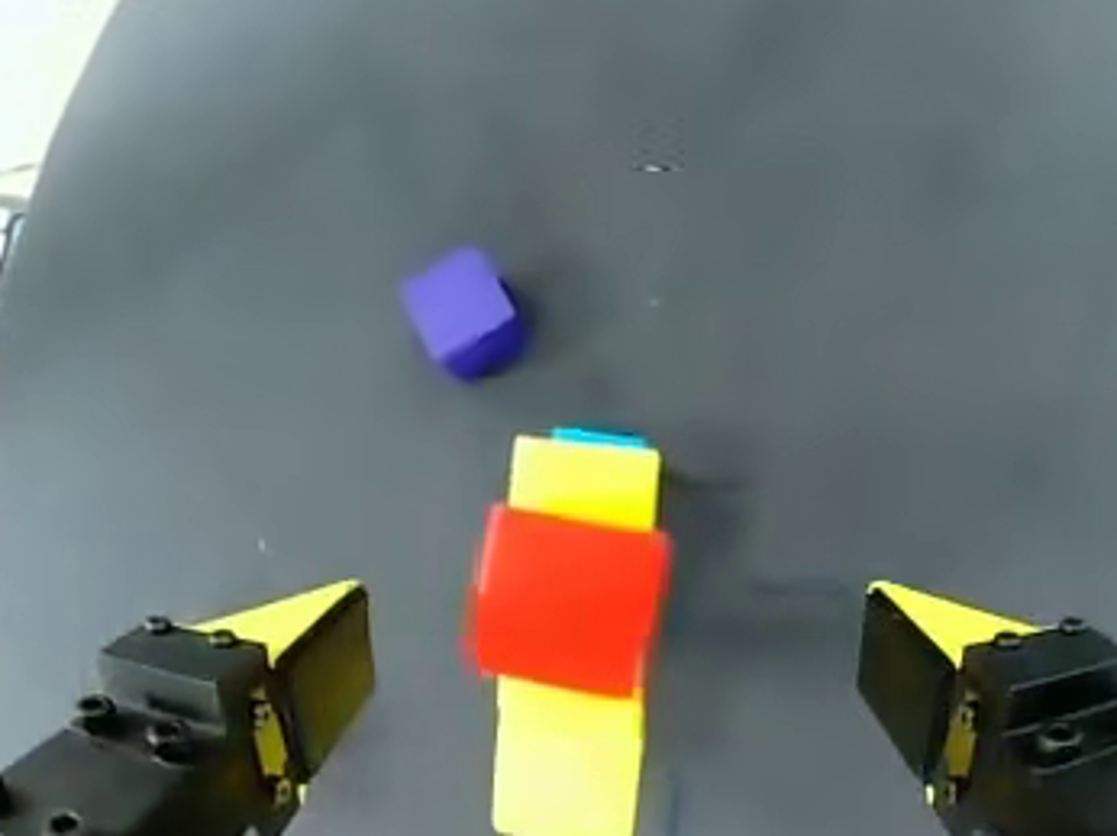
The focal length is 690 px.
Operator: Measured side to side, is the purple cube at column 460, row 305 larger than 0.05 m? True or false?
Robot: False.
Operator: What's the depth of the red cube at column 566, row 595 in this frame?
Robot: 0.107 m.
